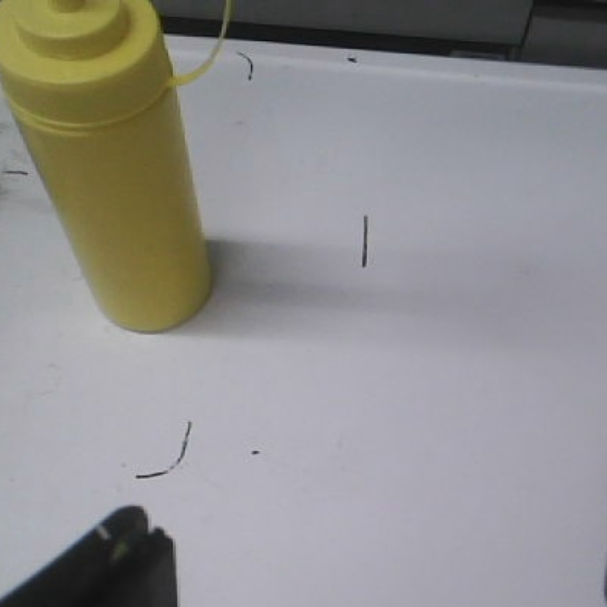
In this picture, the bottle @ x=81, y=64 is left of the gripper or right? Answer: Left for the bottle @ x=81, y=64.
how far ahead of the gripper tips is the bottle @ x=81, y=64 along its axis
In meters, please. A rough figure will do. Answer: About 0.18 meters, forward only.
